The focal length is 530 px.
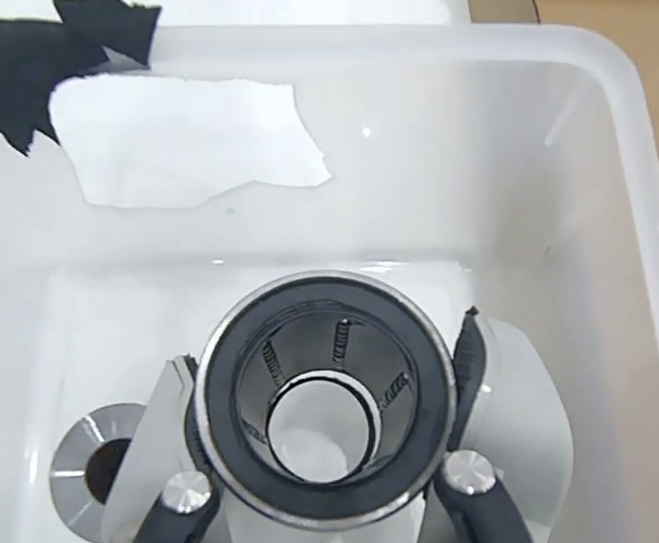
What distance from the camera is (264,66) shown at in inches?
5.43

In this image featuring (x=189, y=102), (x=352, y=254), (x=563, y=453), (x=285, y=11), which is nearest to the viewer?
(x=563, y=453)

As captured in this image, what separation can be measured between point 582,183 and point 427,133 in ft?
0.150

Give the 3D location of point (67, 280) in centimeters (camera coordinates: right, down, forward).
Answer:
(-10.7, 0.4, 21.7)

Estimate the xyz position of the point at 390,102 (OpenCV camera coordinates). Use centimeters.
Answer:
(1.6, -4.5, 14.8)

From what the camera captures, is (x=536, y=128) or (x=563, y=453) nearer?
(x=563, y=453)

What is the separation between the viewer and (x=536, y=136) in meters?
0.155

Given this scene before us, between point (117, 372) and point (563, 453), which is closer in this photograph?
point (563, 453)

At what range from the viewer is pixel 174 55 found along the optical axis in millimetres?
136

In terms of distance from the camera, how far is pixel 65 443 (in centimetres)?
14.0

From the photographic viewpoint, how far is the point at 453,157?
0.552ft

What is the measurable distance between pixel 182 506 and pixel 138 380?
12.8 centimetres

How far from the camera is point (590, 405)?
126 mm

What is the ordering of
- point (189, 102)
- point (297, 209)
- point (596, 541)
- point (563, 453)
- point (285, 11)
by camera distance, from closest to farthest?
point (563, 453) → point (596, 541) → point (189, 102) → point (297, 209) → point (285, 11)

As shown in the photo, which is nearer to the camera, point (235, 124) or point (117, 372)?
point (235, 124)

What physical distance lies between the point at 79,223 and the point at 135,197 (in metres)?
0.030

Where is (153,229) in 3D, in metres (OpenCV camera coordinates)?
(-0.066, -0.015, 0.202)

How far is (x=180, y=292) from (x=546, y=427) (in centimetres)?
15.9

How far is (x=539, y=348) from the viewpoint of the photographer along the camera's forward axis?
0.516 feet

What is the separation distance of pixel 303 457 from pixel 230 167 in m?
0.099

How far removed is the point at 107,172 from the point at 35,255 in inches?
2.54

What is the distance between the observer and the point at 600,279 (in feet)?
0.415

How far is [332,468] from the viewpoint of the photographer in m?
0.177
